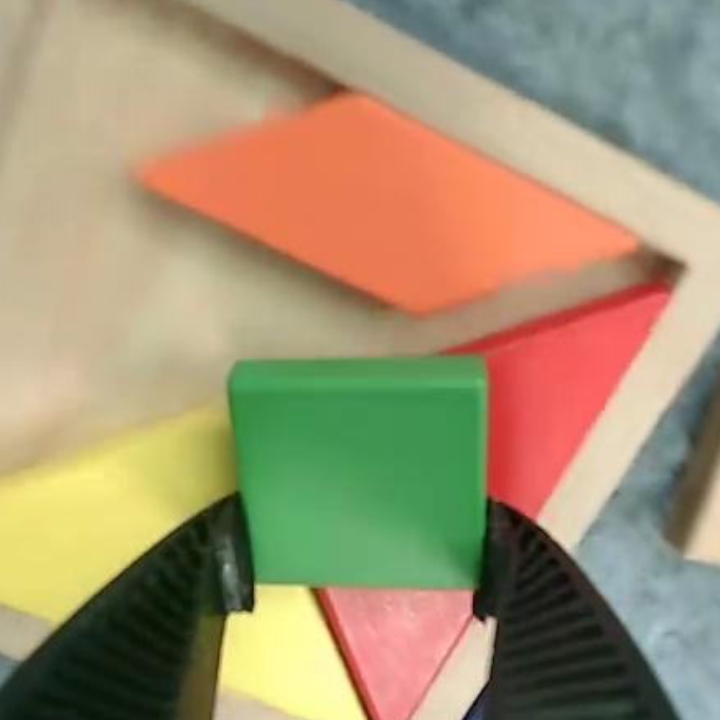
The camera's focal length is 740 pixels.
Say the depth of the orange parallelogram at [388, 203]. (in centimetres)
10.7 cm
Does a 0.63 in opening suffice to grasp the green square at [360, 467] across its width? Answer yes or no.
no
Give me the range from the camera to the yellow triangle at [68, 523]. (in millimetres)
123 mm
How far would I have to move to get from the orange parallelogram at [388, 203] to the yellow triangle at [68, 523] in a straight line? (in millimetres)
73 mm
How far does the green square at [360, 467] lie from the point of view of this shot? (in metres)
0.104 m
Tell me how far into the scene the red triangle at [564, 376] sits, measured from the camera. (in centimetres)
11.5 cm
